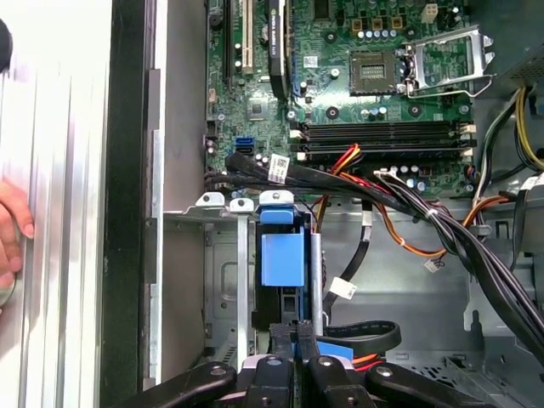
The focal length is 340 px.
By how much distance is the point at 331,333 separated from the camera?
0.198 meters

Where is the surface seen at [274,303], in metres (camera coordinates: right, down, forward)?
(0.002, 0.049, 0.172)

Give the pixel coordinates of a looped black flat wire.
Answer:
(367, 334)

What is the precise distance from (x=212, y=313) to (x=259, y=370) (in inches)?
8.86

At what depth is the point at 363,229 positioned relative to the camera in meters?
0.260

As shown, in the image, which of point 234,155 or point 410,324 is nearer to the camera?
point 234,155

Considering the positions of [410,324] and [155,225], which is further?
[410,324]

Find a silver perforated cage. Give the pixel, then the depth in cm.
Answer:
[223, 281], 32.4 cm

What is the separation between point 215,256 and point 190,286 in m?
0.052

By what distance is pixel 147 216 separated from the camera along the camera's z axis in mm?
164

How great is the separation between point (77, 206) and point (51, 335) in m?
0.133

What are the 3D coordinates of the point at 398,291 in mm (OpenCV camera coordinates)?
(119, 78, 312)

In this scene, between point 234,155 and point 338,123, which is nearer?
point 234,155

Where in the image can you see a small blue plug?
(331, 350)

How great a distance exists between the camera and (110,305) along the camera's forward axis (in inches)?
6.20

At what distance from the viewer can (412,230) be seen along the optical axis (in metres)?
0.312

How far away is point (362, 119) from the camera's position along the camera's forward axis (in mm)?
310

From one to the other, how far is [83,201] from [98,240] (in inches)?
1.70

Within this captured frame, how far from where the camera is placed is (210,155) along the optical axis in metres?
0.317

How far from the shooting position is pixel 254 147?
317 millimetres
